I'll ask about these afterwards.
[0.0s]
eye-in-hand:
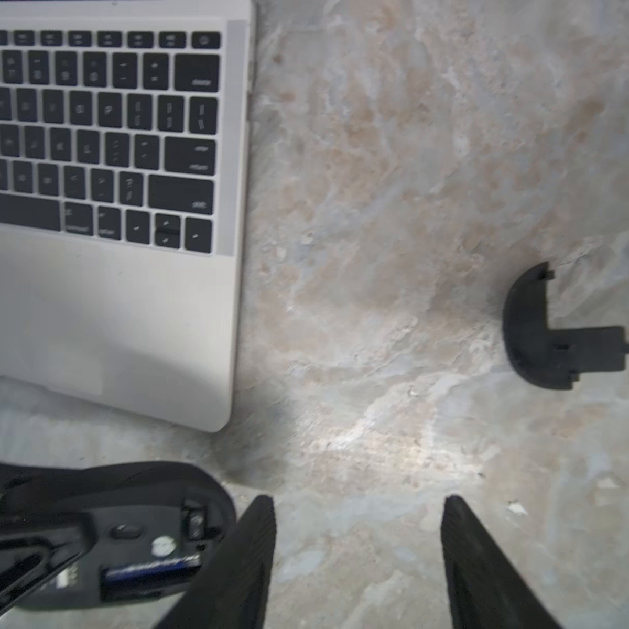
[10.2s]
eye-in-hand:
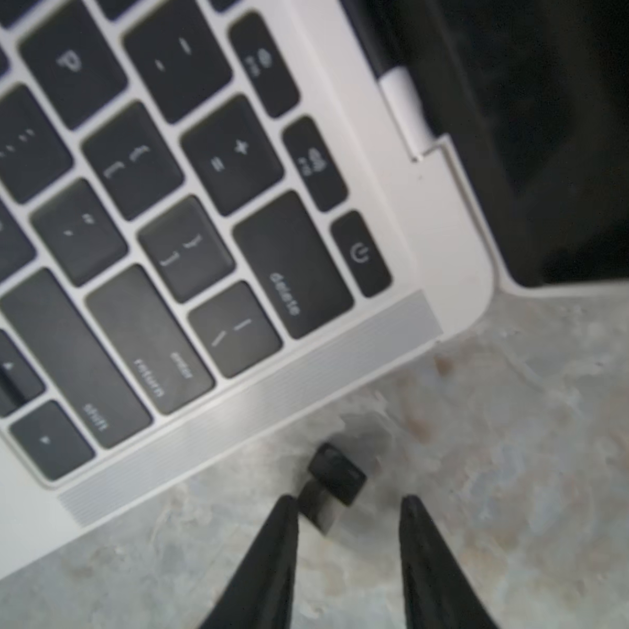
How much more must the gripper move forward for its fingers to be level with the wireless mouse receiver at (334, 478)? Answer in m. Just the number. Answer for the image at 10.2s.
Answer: 0.006
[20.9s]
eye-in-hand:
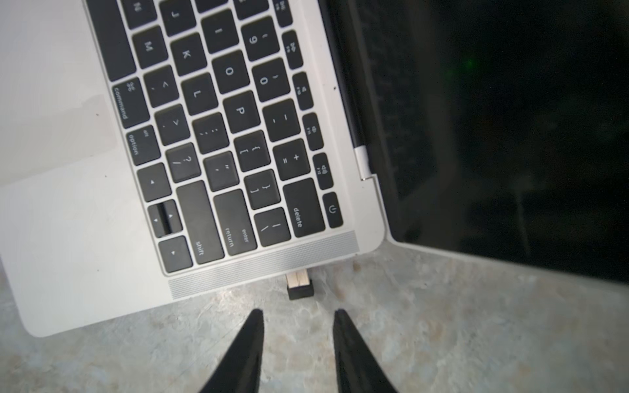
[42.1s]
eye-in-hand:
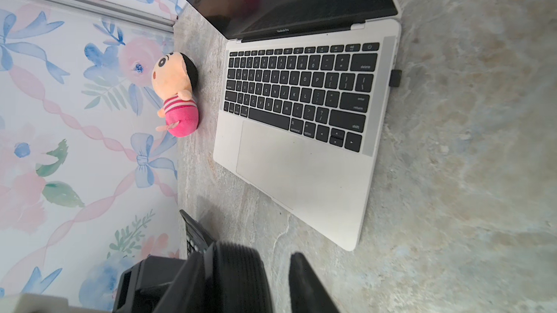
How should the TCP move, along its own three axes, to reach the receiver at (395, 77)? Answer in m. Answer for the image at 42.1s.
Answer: right by 0.132, then up by 0.022, then forward by 0.161
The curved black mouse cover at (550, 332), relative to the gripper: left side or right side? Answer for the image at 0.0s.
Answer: right
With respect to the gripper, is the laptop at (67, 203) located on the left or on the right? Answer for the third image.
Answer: left
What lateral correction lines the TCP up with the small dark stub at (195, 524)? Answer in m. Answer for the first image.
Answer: left by 0.077
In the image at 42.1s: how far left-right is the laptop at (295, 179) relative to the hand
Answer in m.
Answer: right by 0.056
